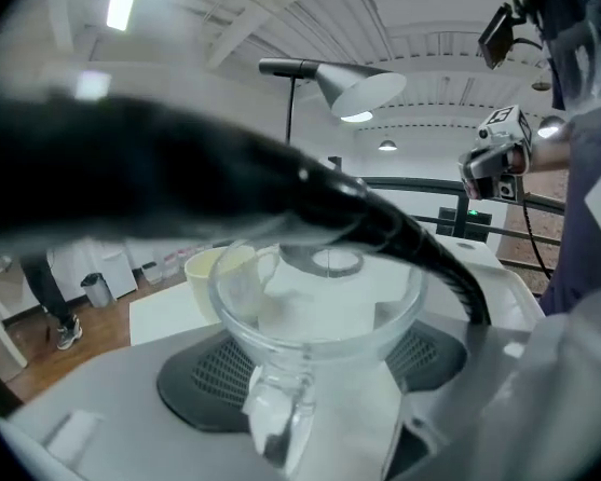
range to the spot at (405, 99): 2.38 m
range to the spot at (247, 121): 2.16 m
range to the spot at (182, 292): 0.27 m
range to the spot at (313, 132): 3.16 m
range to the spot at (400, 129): 3.79 m
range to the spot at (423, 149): 3.60 m
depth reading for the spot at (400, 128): 3.78 m
